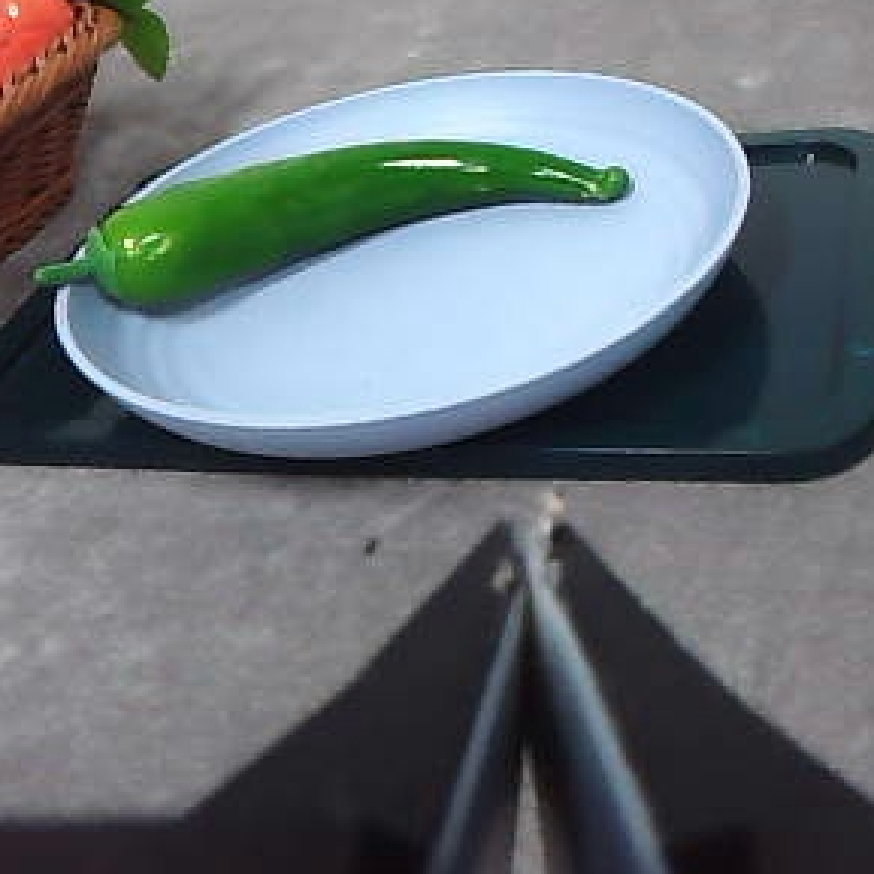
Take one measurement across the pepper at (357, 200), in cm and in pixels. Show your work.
Actual size: about 15.7 cm
Edges: (38, 278), (549, 154)
Size in pixels = sqrt((549 - 38)^2 + (278 - 154)^2) = 526 px
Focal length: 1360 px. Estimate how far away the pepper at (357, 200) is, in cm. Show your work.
Distance from the camera = focal length * actual size / size in pixels = 1360 * 15.7 / 526 = 40.6 cm
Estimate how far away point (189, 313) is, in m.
0.407
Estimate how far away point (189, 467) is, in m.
0.359
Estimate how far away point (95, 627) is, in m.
0.314
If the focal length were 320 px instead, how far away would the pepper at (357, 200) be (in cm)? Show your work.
Distance from the camera = focal length * actual size / size in pixels = 320 * 15.7 / 526 = 9.6 cm
